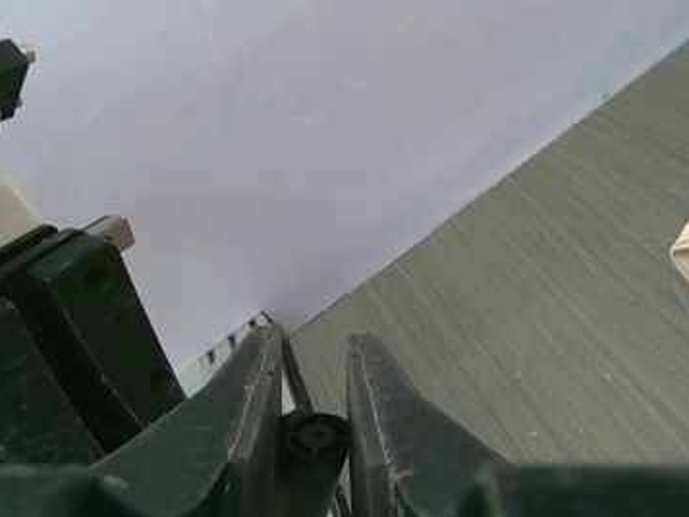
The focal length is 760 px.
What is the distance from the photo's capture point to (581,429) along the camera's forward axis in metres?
0.522

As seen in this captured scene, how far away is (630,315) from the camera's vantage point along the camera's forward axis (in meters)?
0.562

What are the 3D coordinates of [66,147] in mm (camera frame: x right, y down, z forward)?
(-258, -103, 697)

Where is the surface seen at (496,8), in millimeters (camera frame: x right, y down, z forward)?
(149, -244, 741)

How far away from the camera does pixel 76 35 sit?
0.650m

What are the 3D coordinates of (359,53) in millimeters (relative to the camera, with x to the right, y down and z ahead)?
(15, -197, 727)

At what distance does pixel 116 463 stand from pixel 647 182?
24.91 inches

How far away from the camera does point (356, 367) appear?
0.120m

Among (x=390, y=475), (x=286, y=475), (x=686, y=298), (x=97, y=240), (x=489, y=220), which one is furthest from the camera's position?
(x=489, y=220)

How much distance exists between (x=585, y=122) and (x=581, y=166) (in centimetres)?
6.3

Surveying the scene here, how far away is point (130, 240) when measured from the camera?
0.223m

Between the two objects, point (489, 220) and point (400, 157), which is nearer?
point (489, 220)

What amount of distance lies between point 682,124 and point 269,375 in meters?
0.642

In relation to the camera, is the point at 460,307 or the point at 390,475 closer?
the point at 390,475

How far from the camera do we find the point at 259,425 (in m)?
0.095

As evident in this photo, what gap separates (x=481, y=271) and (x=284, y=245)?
0.741ft

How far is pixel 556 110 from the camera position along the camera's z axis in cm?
81.6

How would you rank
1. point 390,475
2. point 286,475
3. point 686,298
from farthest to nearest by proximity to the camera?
1. point 686,298
2. point 286,475
3. point 390,475

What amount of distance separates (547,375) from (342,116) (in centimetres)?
33.1

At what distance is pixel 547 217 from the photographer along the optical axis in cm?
68.5

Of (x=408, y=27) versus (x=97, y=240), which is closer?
(x=97, y=240)

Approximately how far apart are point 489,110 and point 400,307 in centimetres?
23.8

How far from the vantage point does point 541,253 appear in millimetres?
656
